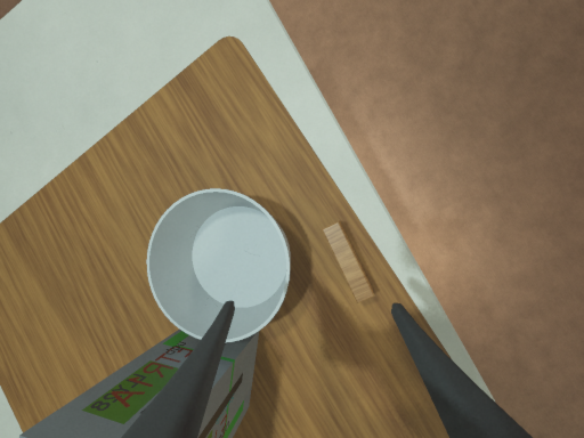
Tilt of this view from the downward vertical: 12°
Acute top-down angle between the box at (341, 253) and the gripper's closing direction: 64°
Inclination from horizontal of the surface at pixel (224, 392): 90°
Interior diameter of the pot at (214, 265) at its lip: 98mm
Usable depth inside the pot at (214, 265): 41mm
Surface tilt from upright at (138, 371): 0°
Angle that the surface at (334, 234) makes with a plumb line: 90°
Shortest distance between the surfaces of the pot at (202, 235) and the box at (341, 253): 26mm
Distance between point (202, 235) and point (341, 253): 115mm
